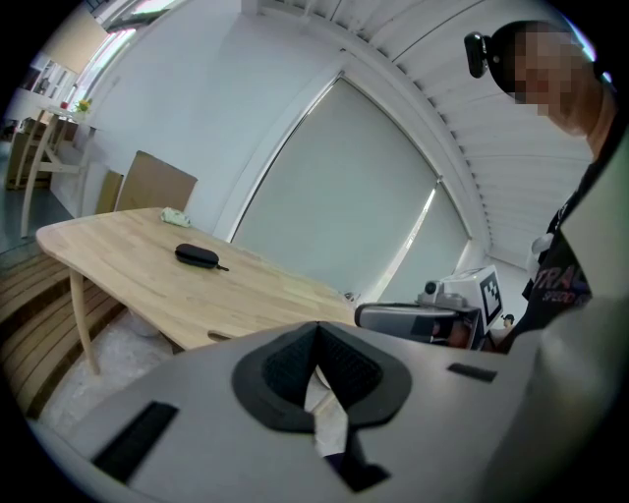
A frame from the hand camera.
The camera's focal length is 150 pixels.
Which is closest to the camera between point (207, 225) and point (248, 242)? Going with point (207, 225).
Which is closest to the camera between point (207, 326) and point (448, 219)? Going with point (207, 326).
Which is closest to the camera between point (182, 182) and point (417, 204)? Going with point (182, 182).
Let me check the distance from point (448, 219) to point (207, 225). Estimated: 281.4cm.
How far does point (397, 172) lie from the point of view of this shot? 130.0cm or so.
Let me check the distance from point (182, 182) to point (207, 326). I'd say 97.7cm.
